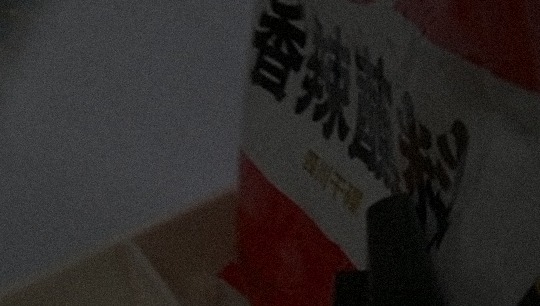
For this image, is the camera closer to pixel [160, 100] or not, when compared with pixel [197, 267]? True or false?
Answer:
false
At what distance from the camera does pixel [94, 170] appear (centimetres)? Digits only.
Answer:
27.4
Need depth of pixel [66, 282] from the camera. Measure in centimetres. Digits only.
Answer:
17.3
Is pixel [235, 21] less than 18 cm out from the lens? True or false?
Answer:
false
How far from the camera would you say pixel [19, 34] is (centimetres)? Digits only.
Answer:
34.1
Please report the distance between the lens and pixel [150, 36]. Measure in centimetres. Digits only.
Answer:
35.9
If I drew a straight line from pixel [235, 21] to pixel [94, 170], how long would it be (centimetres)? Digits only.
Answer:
15.6
